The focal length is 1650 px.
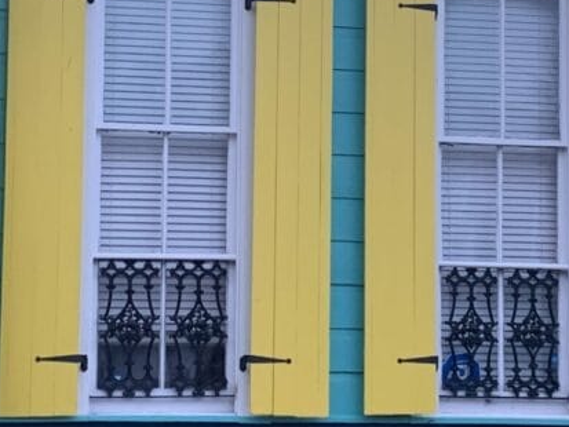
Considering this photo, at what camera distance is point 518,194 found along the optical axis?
9.51m

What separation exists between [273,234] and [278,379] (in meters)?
0.78

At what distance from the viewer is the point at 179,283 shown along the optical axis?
9.02 m

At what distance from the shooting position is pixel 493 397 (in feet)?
30.7

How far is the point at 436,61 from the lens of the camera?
9303 millimetres

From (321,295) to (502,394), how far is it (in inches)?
48.8

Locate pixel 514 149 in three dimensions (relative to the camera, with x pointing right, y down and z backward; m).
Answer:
(1.33, -0.37, -9.51)

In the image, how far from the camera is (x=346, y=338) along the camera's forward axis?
9.11m

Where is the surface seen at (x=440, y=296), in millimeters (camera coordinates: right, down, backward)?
(878, 469, -9316)

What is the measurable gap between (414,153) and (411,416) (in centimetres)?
145

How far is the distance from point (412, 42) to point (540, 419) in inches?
88.3

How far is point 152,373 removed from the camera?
352 inches

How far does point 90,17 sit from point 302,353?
7.07ft

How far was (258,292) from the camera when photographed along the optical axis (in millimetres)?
8893

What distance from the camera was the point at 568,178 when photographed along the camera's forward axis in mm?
9515

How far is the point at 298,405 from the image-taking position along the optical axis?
8907mm

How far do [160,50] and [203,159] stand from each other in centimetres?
65

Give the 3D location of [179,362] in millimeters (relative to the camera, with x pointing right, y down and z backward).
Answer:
(-569, 810, -8991)
